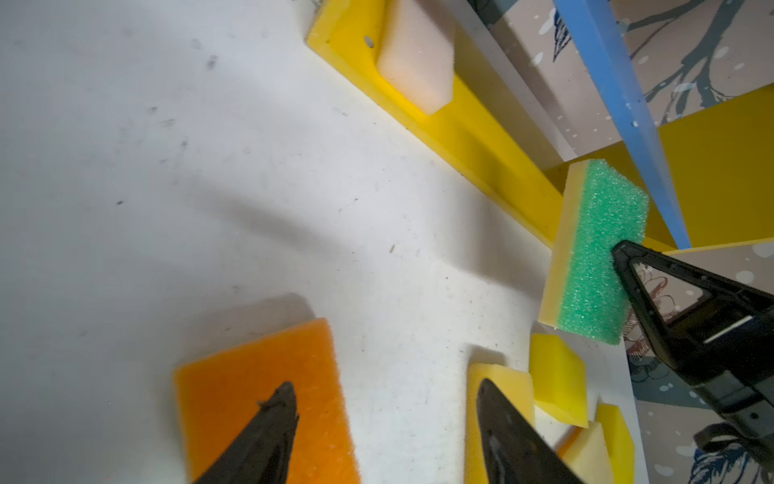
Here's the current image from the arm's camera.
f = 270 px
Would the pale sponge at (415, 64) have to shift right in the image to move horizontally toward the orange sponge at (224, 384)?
No.
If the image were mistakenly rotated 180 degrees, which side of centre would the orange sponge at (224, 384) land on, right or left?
Right.
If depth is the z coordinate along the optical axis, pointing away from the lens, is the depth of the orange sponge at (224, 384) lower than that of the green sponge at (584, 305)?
Yes.
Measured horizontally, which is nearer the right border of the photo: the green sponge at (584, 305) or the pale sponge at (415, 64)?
The green sponge.
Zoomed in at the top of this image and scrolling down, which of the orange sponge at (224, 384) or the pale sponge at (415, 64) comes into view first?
The pale sponge.
